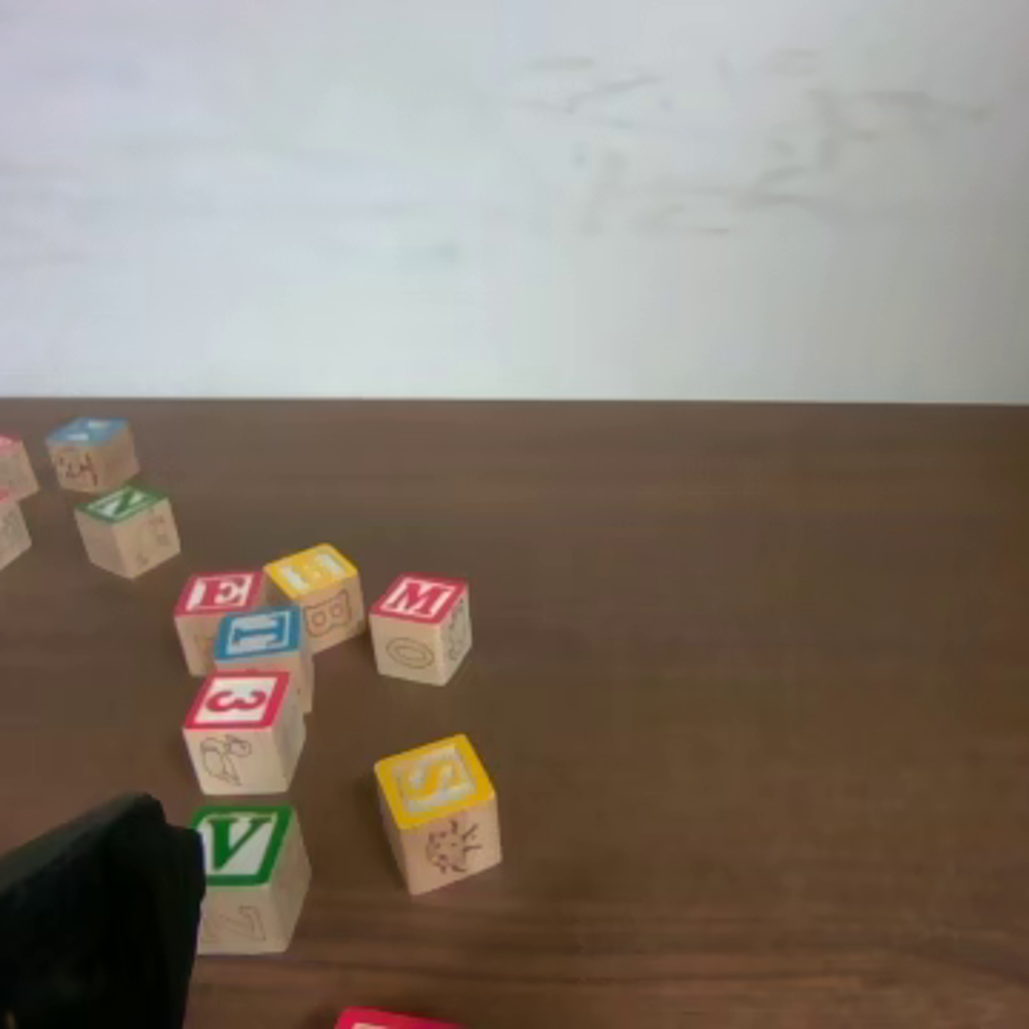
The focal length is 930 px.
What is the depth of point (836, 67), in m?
0.528
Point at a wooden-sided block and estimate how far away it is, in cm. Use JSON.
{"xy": [258, 873], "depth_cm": 25.9}
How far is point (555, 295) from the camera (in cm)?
59.2
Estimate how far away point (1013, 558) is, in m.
0.464
